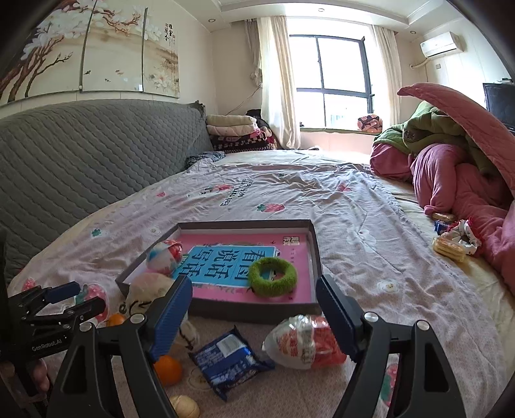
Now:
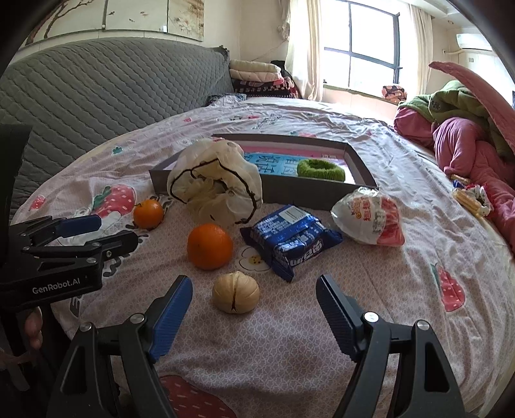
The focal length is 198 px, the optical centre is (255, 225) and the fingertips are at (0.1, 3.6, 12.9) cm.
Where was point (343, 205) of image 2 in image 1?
[273, 340]
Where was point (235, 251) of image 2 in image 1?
[186, 369]
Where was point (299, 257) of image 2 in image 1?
[233, 383]
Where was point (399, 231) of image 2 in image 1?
[337, 354]
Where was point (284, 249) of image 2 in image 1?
[214, 382]
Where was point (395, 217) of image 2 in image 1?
[328, 346]
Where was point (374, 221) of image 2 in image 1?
[302, 356]
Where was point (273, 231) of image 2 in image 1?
[208, 364]
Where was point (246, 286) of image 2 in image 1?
[183, 411]
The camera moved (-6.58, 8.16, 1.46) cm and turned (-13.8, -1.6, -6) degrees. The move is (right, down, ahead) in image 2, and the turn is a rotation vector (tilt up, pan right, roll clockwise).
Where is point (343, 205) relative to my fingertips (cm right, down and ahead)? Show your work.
In image 1: (273, 340)
Lens distortion: too large to triangulate
Depth ≈ 16.1 cm
Right of the camera ≈ 7.7 cm
Down from the camera ≈ -1.7 cm
Offset = (right, down, depth) - fingertips = (7.7, -1.7, 16.1) - (0.1, 3.6, 12.9) = (7.6, -5.3, 3.2) cm
Between the fingers? no
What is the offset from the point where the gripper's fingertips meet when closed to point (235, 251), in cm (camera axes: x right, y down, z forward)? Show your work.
In image 1: (186, 369)
Lens distortion: too large to triangulate
Depth ≈ 18.0 cm
Right of the camera = (x - centre x) * depth / focal length = (235 - 255) * 18.0 / 198 = -1.8 cm
Down from the camera = (y - centre y) * depth / focal length = (251 - 225) * 18.0 / 198 = 2.4 cm
Offset = (right, down, depth) - fingertips = (-1.8, 2.4, 18.0) - (0.1, 3.6, 12.9) = (-1.9, -1.2, 5.1) cm
Between the fingers? no
